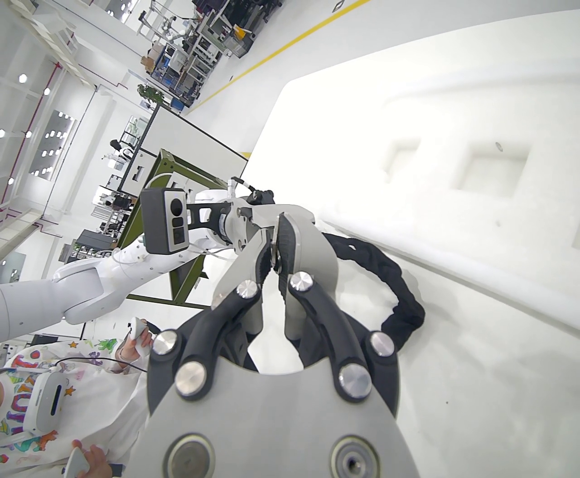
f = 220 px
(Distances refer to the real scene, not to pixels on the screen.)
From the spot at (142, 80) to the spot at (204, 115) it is 2.4 m.
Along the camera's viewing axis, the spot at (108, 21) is 4.3 m out.
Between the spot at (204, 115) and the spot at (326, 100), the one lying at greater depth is the spot at (204, 115).
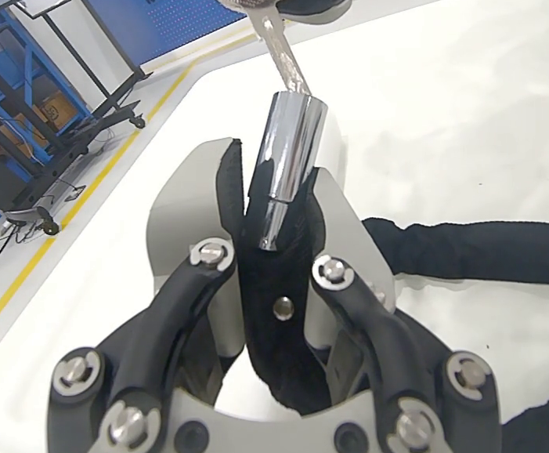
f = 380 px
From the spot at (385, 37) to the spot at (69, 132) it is 2.8 m.
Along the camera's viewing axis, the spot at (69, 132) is 2.7 m out.
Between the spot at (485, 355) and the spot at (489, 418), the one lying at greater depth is the spot at (485, 355).
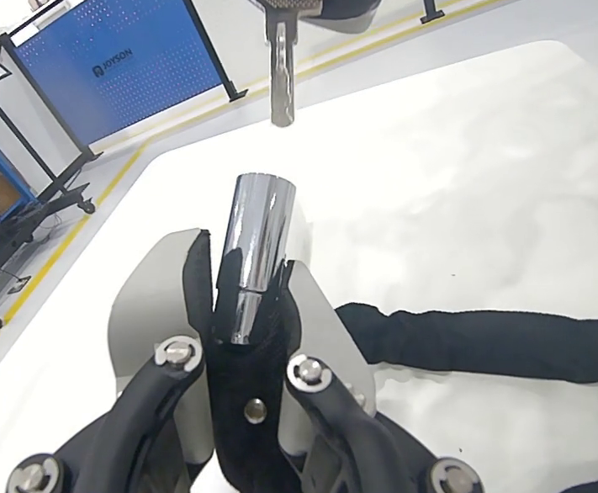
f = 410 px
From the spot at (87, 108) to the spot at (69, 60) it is 0.4 m.
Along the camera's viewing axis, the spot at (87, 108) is 3.3 m out.
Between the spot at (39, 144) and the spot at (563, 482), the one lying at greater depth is the spot at (39, 144).
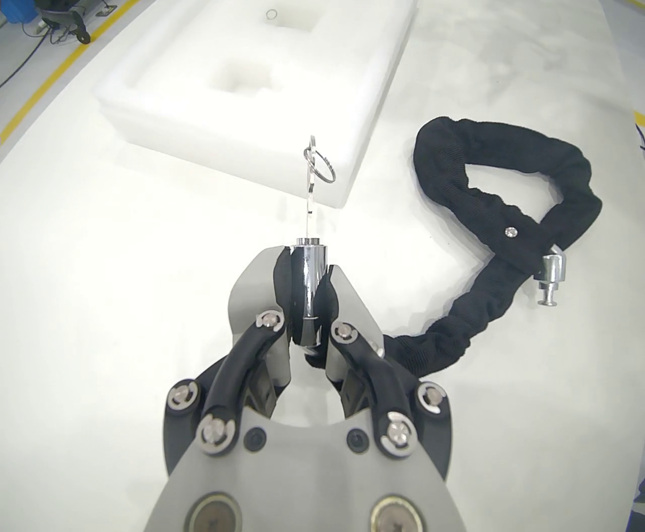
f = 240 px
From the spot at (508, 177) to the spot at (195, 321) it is 0.3 m.
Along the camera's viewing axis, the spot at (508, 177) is 0.2 m out.
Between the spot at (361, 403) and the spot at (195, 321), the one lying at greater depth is the spot at (195, 321).
